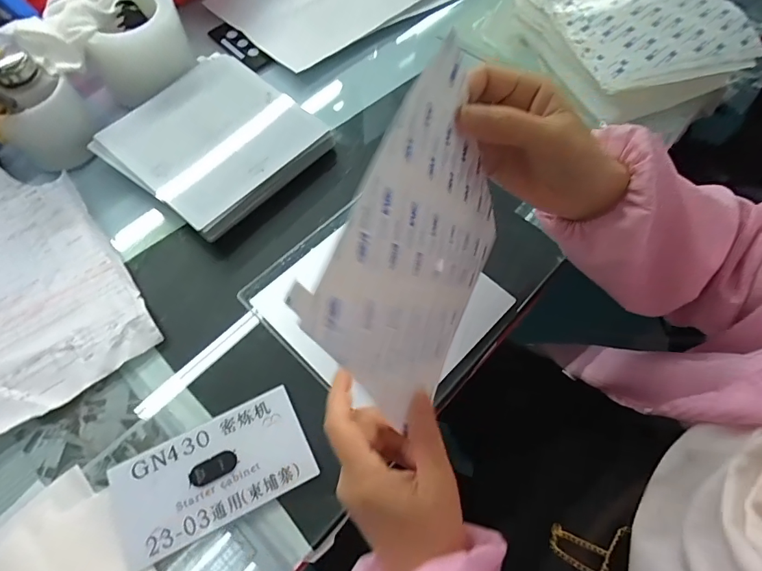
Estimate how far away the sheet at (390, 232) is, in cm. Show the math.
Edge pixels: (461, 56), (300, 327)
True span ~ 18.6 cm
Apparent span = sqrt((461 - 300)**2 + (327 - 56)**2) = 315 px
Focal length ~ 450 px
Depth = focal length * true span / apparent span = 450 * 18.6 / 315 = 26.6 cm
